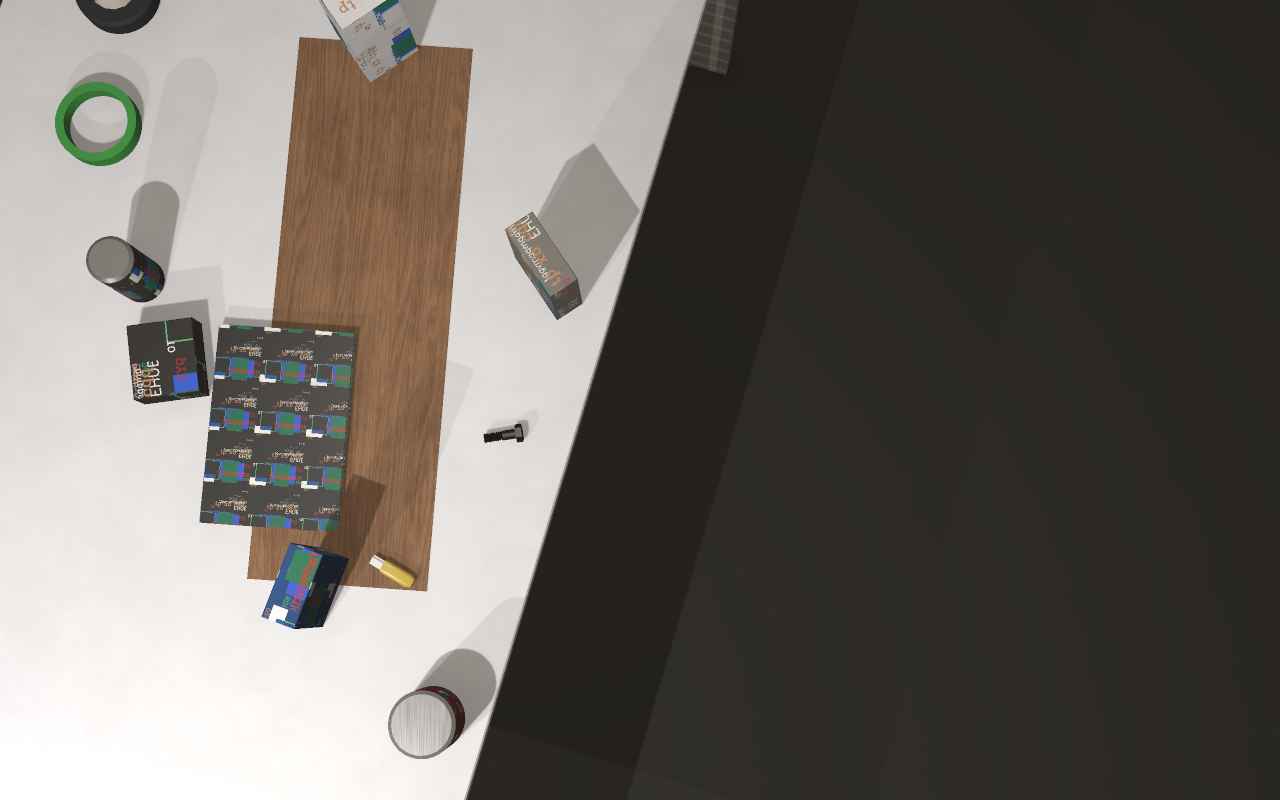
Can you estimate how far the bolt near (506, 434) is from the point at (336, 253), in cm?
30 cm
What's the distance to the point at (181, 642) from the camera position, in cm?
199 cm
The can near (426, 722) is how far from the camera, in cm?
187 cm
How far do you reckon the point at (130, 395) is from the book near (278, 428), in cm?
18 cm
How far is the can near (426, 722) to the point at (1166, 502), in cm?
157 cm
